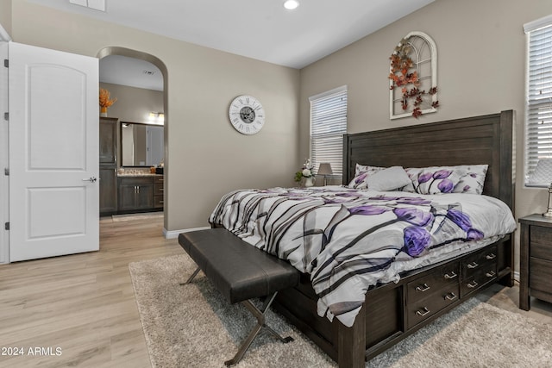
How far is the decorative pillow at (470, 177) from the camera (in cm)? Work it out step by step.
Opposite edges: (452, 167), (488, 167)
Physical size: about 33.3 cm
Apparent size = 488 - 452 = 36 px
Focal length: about 280 px
Depth = focal length * physical size / apparent size = 280 * 33.3 / 36 = 259.0 cm
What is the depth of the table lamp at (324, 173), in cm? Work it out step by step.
Opposite edges: (321, 162), (326, 185)
Physical size: about 35.6 cm
Apparent size = sqrt((326 - 321)^2 + (185 - 162)^2) = 24 px
Depth = focal length * physical size / apparent size = 280 * 35.6 / 24 = 415.3 cm
